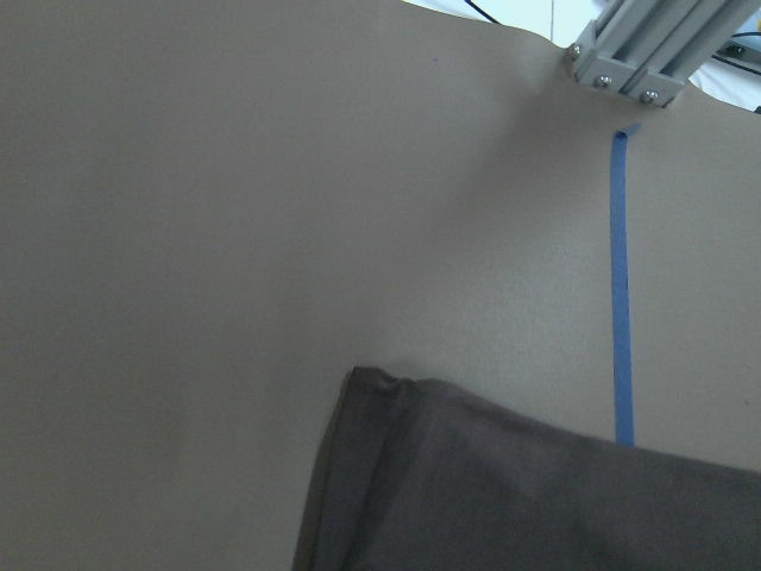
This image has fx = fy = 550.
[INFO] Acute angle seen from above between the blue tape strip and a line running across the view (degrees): 79°
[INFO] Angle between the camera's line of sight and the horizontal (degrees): 64°
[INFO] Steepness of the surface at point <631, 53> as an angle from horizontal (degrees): 86°
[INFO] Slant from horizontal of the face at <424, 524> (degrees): 3°
